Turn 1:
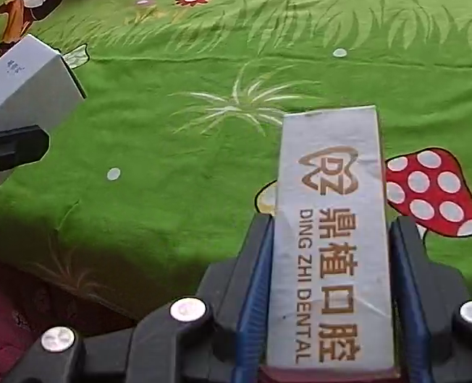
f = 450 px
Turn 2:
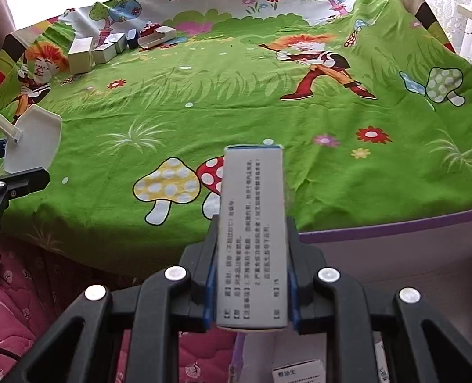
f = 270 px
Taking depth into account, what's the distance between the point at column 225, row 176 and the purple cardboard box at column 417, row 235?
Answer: 16.1 centimeters
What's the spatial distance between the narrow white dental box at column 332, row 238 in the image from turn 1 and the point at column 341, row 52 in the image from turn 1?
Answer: 22.6 centimeters
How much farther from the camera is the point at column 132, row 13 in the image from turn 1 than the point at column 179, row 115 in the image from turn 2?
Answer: 11.9 centimeters
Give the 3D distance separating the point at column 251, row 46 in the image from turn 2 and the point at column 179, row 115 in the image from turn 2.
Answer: 23.0 centimeters
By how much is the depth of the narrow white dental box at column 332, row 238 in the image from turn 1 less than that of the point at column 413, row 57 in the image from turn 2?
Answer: 17.5 centimeters
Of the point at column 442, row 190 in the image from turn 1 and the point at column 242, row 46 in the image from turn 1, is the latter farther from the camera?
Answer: yes
